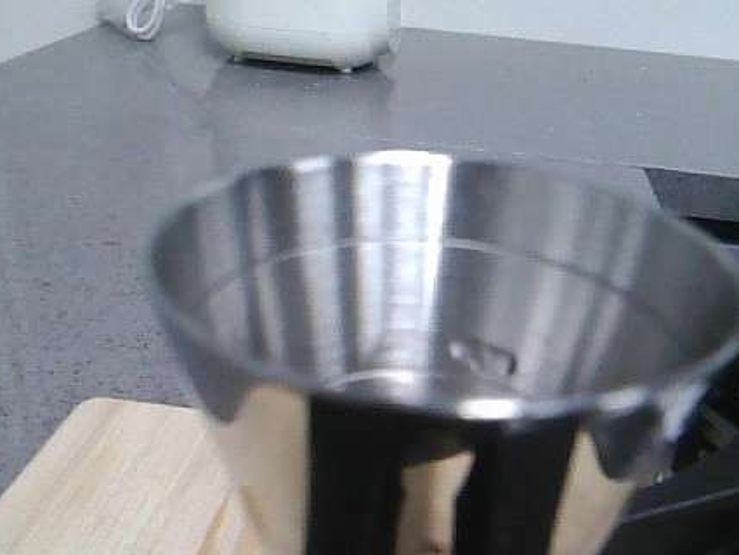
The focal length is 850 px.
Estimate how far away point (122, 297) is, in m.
0.456
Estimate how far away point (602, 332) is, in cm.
11.5
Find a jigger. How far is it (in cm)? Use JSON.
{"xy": [444, 354], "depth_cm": 12.5}
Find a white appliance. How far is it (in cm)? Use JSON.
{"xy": [328, 33], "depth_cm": 92.5}
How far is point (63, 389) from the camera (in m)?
0.376
